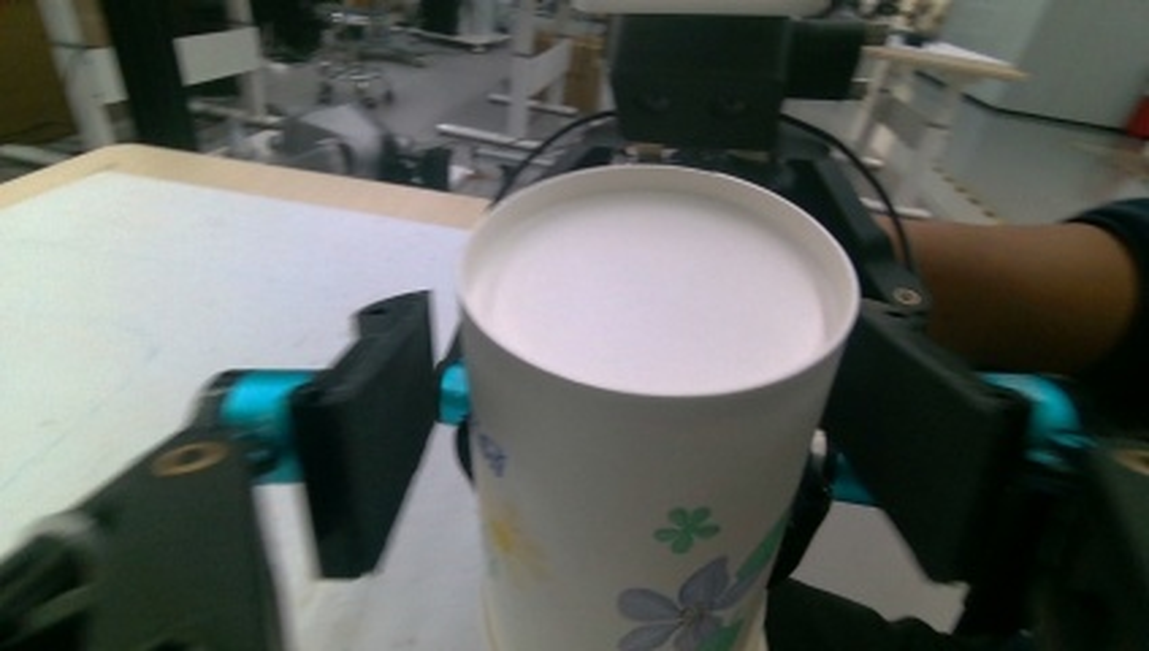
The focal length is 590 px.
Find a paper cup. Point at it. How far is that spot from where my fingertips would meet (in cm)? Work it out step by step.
Where the fingertips would meet: at (629, 357), depth ≈ 11.2 cm
Paper cup: at (659, 291), depth ≈ 8.2 cm
Ahead = object depth - fingertip depth = 8.2 - 11.2 = -3.0 cm
Right of the fingertips ≈ 0.1 cm
Down from the fingertips ≈ -1.1 cm
Straight-line distance = sqrt(ahead^2 + right^2 + down^2) = sqrt((-3.0)^2 + 0.1^2 + (-1.1)^2) = 3.2 cm
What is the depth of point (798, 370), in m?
0.068
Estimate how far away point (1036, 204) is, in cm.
282.0
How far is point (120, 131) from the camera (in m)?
1.870
